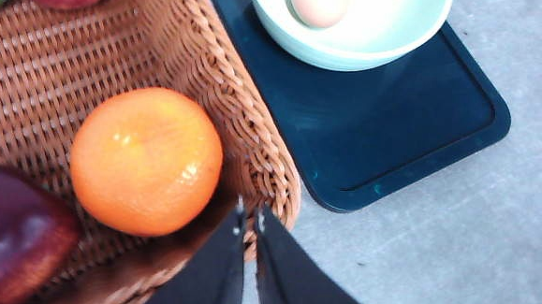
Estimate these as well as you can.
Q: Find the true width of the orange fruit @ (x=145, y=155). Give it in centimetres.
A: around 7.4 cm
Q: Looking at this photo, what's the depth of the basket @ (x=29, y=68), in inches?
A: around 10.8 in
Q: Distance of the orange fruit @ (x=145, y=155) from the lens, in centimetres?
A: around 20.3 cm
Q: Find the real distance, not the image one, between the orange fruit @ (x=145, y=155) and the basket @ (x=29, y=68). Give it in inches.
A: around 5.0 in
